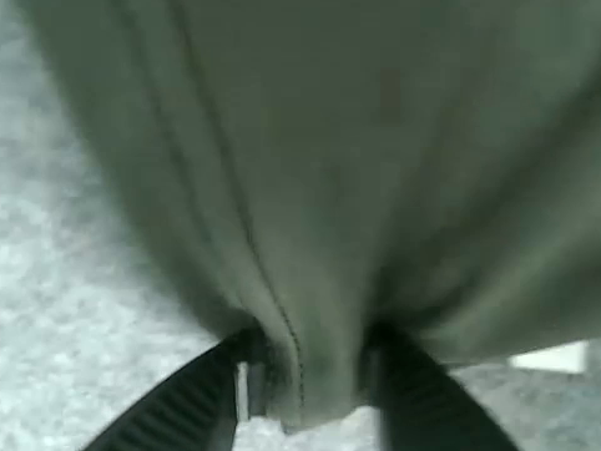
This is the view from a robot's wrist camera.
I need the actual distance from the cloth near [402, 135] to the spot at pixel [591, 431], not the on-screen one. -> 0.11 m
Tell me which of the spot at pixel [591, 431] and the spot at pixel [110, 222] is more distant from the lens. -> the spot at pixel [591, 431]
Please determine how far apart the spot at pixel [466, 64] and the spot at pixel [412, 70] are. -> 0.01 m
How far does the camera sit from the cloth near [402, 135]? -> 0.09 m
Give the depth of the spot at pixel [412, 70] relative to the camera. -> 0.09 m
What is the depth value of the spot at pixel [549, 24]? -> 0.09 m
